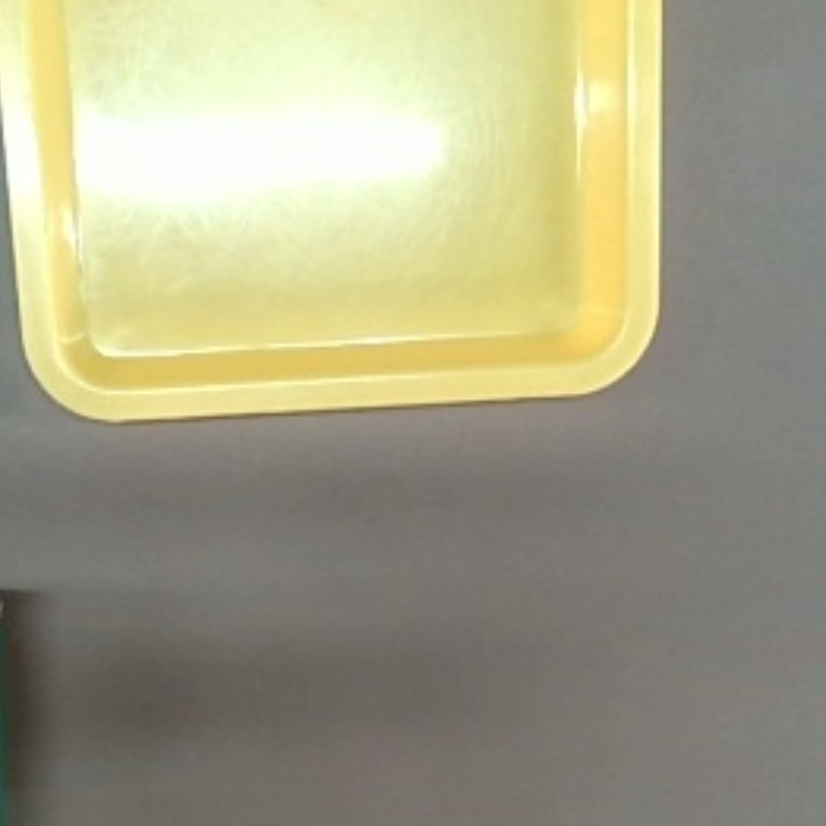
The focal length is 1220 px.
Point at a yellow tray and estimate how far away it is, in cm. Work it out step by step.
Pixel: (329, 29)
Edge pixels: (4, 97), (657, 97)
Apparent size = 657 - 4 = 653 px
Real size ≈ 26.2 cm
Depth = focal length × real size / apparent size = 1220 × 26.2 / 653 = 48.9 cm
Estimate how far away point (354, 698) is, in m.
0.564
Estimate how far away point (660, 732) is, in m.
0.577
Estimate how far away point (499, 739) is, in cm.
57.2
